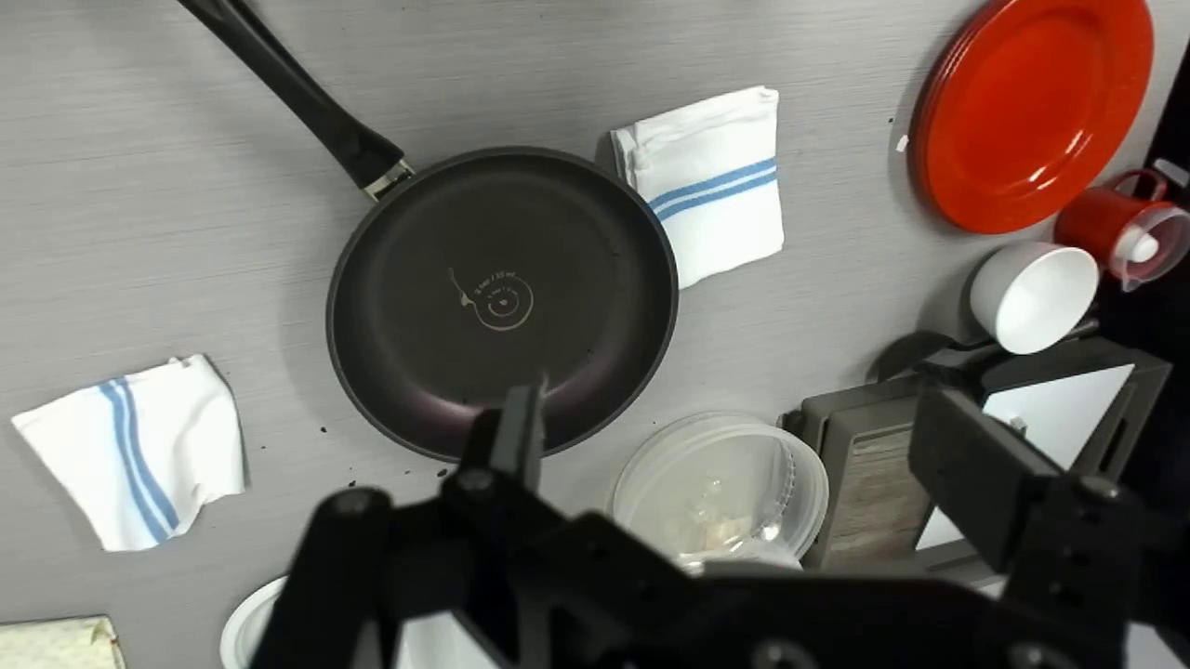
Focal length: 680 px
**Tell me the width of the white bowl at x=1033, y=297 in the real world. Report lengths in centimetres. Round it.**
approximately 12 centimetres

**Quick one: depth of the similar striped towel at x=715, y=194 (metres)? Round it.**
approximately 0.62 metres

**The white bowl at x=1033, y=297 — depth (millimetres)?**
approximately 738 millimetres

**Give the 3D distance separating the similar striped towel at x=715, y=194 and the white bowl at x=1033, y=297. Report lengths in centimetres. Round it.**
approximately 39 centimetres

